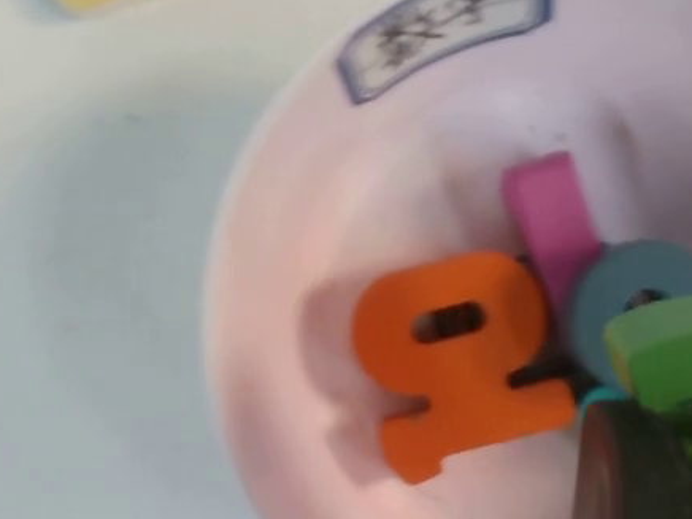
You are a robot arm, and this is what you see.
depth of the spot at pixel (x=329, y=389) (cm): 19
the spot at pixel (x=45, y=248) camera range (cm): 20
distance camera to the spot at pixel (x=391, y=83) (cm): 17
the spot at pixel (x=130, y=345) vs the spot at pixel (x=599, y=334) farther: spot at pixel (x=130, y=345)
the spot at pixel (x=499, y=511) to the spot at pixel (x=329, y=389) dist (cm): 4
